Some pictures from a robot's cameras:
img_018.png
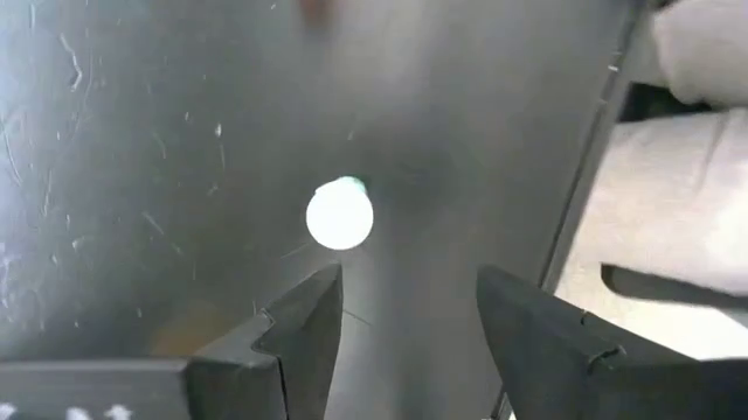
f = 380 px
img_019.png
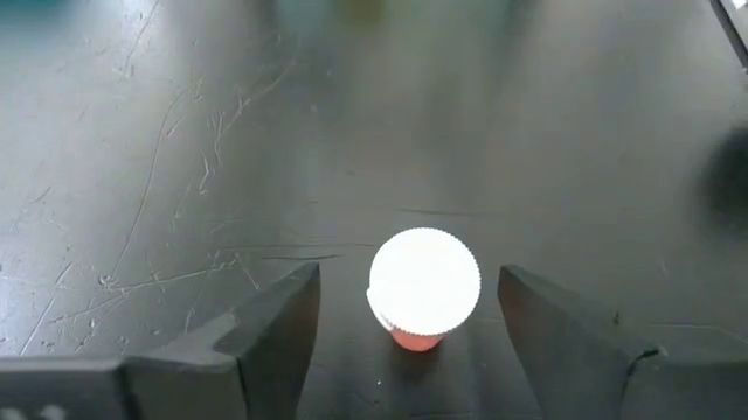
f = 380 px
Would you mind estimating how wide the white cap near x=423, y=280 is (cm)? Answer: 2.8cm
